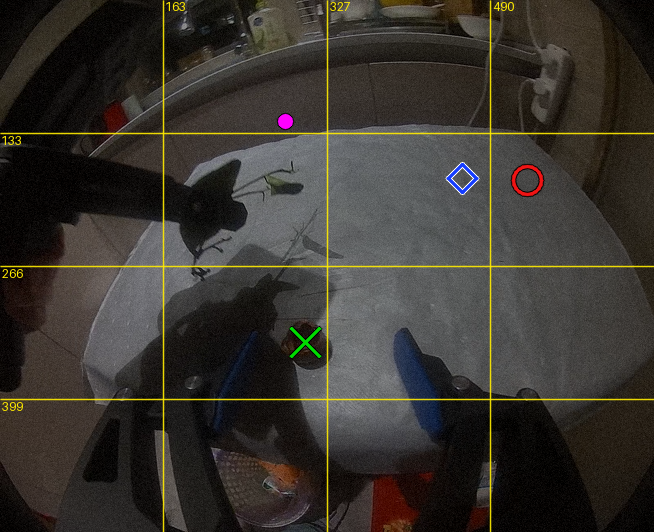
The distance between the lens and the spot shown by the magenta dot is 42 cm.
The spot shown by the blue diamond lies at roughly 22 cm from the camera.
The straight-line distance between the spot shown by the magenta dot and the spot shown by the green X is 43 cm.
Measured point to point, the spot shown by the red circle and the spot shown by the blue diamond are 9 cm apart.
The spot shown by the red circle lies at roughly 20 cm from the camera.
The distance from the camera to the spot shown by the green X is 14 cm.
